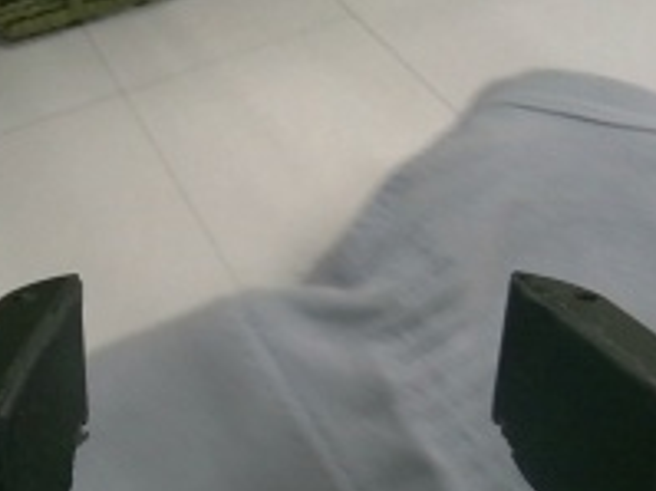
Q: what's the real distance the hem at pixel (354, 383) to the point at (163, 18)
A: The distance separating the hem at pixel (354, 383) and the point at (163, 18) is roughly 17.4 cm.
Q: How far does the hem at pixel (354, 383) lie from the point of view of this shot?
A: In camera coordinates, the hem at pixel (354, 383) has a depth of 16.8 cm.
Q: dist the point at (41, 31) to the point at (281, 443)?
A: A straight line from the point at (41, 31) to the point at (281, 443) would be 19.0 cm long.
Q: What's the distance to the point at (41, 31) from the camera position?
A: The distance from the camera to the point at (41, 31) is 26.3 cm.
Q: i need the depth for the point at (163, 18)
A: Relative to the camera, the point at (163, 18) sits at a depth of 27.4 cm.
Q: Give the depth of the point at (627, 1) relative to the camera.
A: The camera is separated from the point at (627, 1) by 28.3 cm.
